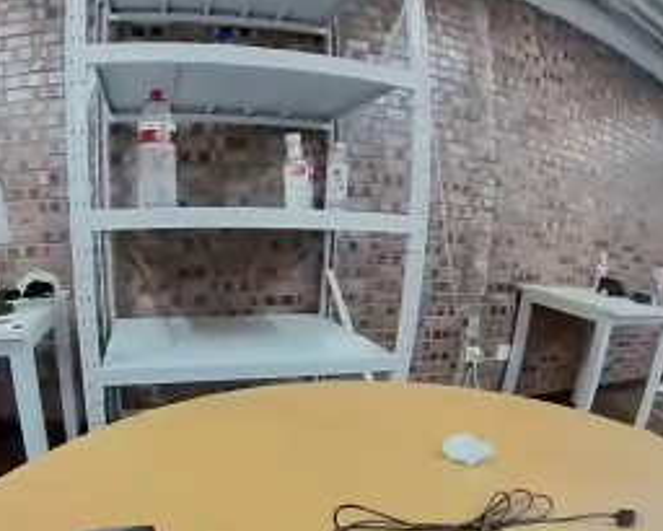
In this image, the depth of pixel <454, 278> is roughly 2.02 m.
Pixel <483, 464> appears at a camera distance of 0.42 m.
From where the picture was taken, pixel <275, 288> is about 1.67 m away.
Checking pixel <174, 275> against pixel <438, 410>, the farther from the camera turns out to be pixel <174, 275>.
